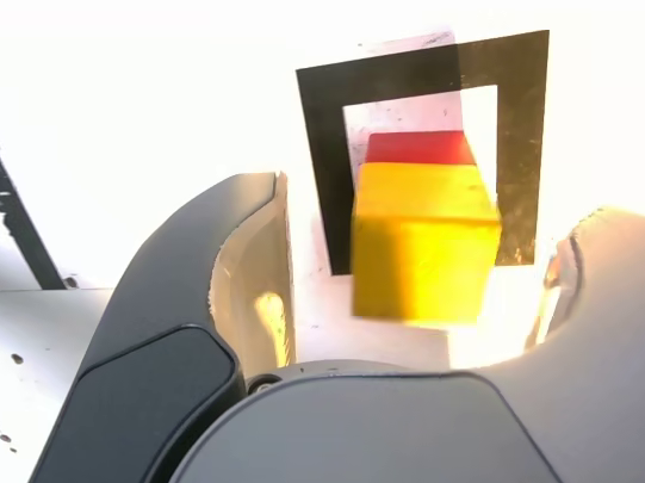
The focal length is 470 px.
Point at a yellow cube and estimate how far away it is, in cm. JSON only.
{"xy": [425, 220], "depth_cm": 13.2}
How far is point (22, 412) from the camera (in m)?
0.38
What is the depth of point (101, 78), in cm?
21.7
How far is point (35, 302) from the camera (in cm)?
30.6
